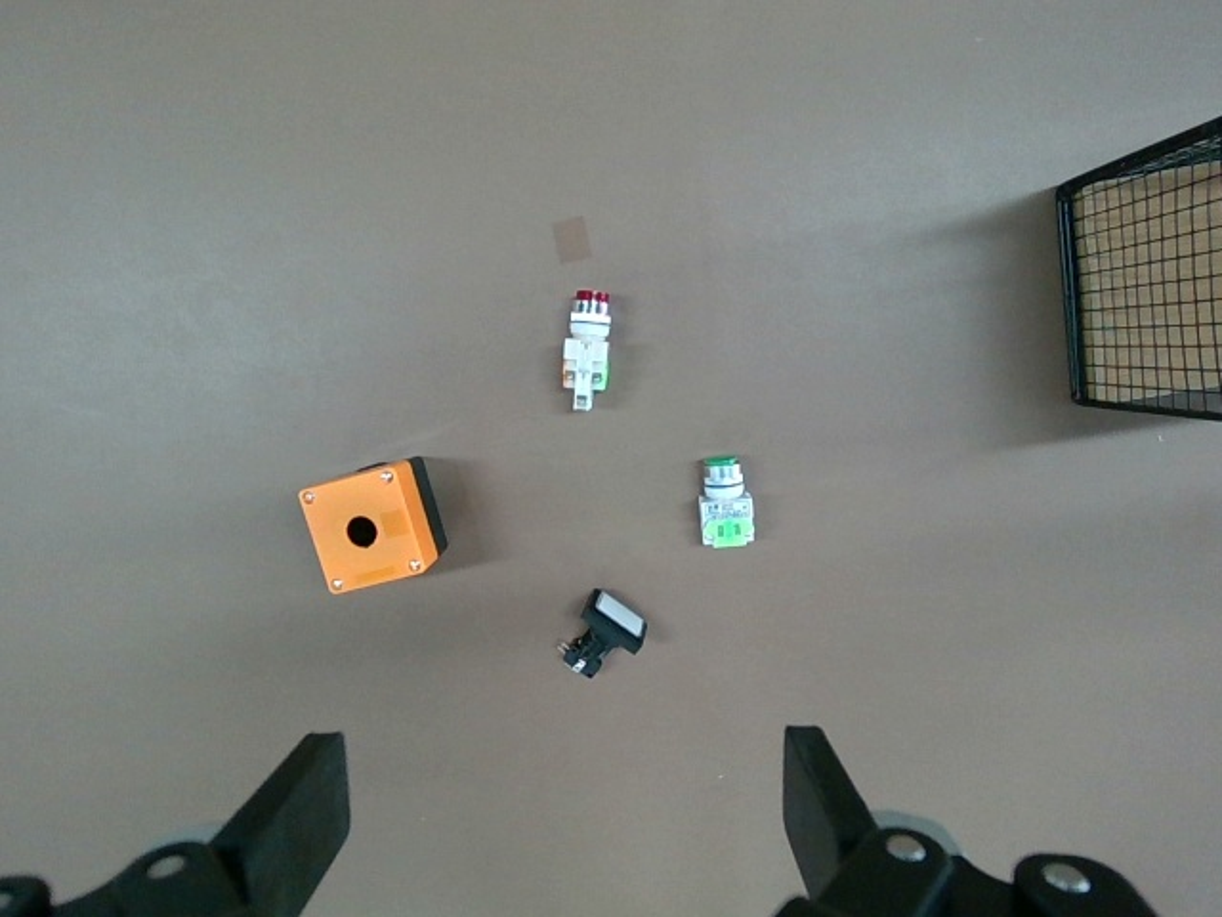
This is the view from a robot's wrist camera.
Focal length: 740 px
Before I do anything, I need to know how wide the orange box at [375, 520] is.
0.086 m wide.

How far is the orange box at [375, 520] from where the picture was taken?
0.504 m or so.

